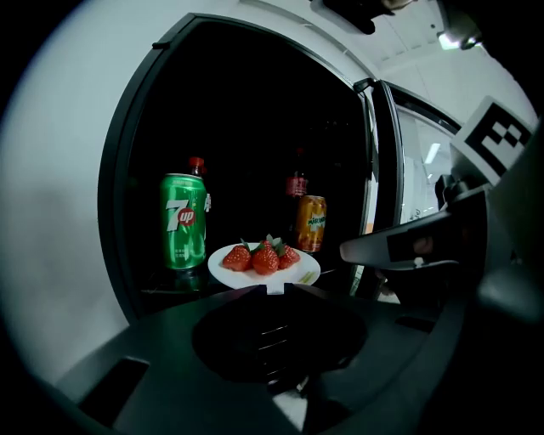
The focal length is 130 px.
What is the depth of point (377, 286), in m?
0.175
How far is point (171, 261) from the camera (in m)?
0.118
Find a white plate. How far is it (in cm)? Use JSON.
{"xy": [223, 275], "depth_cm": 12.3}
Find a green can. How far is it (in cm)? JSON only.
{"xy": [182, 190], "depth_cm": 11.9}
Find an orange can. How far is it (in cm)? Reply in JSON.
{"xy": [312, 207], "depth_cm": 23.4}
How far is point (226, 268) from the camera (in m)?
0.139
